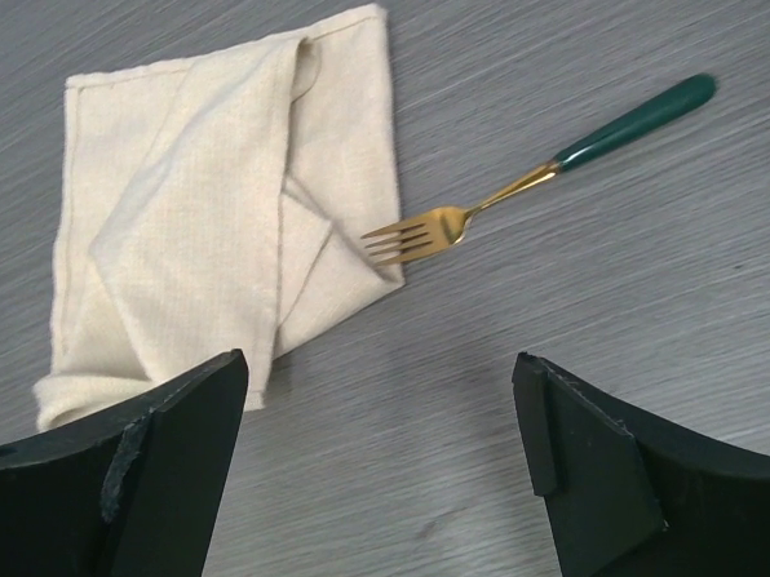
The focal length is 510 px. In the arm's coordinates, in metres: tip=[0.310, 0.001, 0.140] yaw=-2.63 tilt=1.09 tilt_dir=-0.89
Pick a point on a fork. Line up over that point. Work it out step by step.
Fork: pixel (417, 238)
Going straight down, the gripper lands at: (453, 386)
Gap right in the image ≈ -0.018 m
Gap up in the image ≈ 0.081 m
Image right, in the arm's axes = (cos(yaw), sin(yaw)) = (cos(-2.63), sin(-2.63)) = (-0.872, -0.490)
Image up, in the arm's axes = (-sin(yaw), cos(yaw)) = (0.490, -0.872)
Move = gap right × image right + gap up × image up = -0.018 × (-0.872, -0.490) + 0.081 × (0.490, -0.872) = (0.055, -0.062) m
Goal = tip + move = (0.310, 0.001) + (0.055, -0.062) = (0.365, -0.061) m
Distance to move = √(0.055² + (-0.062)²) = 0.083 m
Lined up already (within 0.02 m)? 0.083 ≥ 0.02, so no
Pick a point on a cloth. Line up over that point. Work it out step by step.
Cloth: pixel (228, 173)
Going straight down, the gripper lands at: (453, 386)
Gap right in the image ≈ -0.124 m
Gap up in the image ≈ 0.121 m
Image right, in the arm's axes = (cos(yaw), sin(yaw)) = (cos(-2.63), sin(-2.63)) = (-0.872, -0.490)
Image up, in the arm's axes = (-sin(yaw), cos(yaw)) = (0.490, -0.872)
Move = gap right × image right + gap up × image up = -0.124 × (-0.872, -0.490) + 0.121 × (0.490, -0.872) = (0.167, -0.045) m
Goal = tip + move = (0.310, 0.001) + (0.167, -0.045) = (0.477, -0.044) m
Distance to move = √(0.167² + (-0.045)²) = 0.173 m
Lined up already (within 0.02 m)? 0.173 ≥ 0.02, so no
